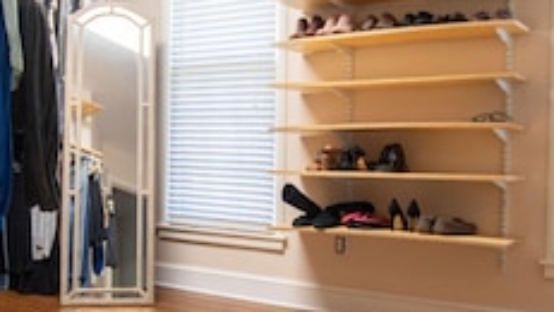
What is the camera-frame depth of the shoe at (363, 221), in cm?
360.4
